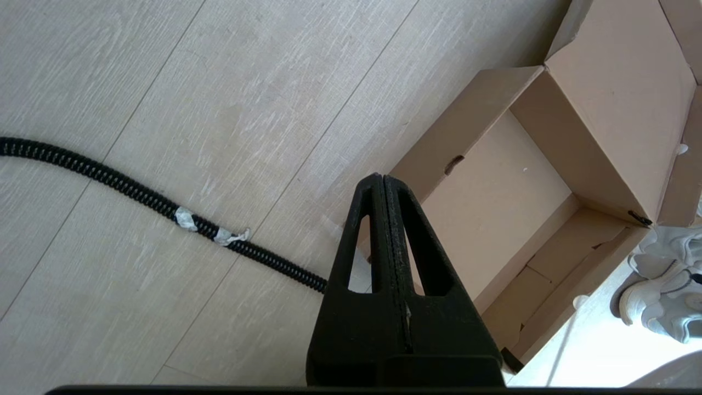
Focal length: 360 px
Input: Looking at this photo, what's the depth of the surface at (134, 349)?
A: 175 millimeters
B: 80 millimeters
C: 36 millimeters
D: 385 millimeters
Output: D
Input: quick q: the surface at (40, 175) farther from cam than the shoebox at (493, 203)?
A: Yes
B: No
Output: B
Input: How far does the camera sit from the surface at (246, 103)?
A: 599 millimeters
B: 343 millimeters
C: 1045 millimeters
Output: B
Input: What's the depth of the surface at (437, 42) in this frame?
A: 194 millimeters
B: 384 millimeters
Output: B
Input: 200 millimeters: is the surface at (278, 91) farther than that from the camera?
A: No
B: Yes
Output: B
Input: Estimate depth: the surface at (664, 49).
A: 456 millimeters
B: 676 millimeters
C: 1002 millimeters
Output: A
Input: Given 200 millimeters, is the surface at (285, 161) nearer the camera than that?
A: No
B: Yes
Output: A
